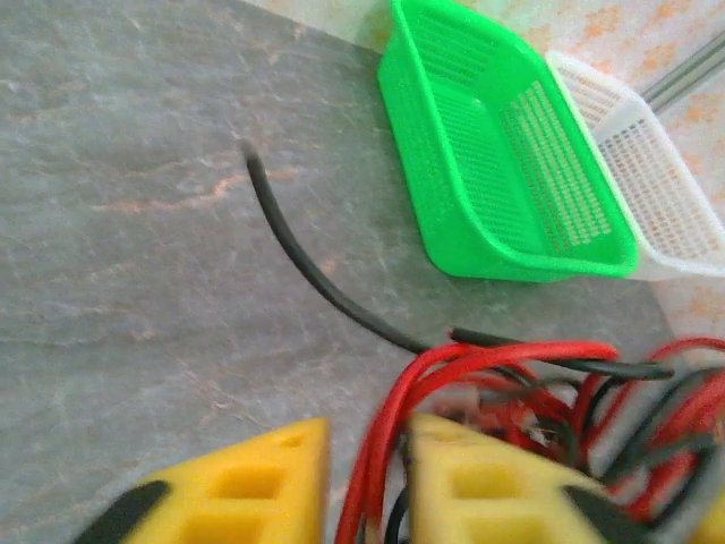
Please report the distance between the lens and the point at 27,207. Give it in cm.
29.7 cm

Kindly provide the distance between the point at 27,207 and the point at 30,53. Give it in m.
0.144 m

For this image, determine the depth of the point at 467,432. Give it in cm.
8.1 cm

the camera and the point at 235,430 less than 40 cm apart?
yes

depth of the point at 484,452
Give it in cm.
7.2 cm

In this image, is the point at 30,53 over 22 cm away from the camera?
yes

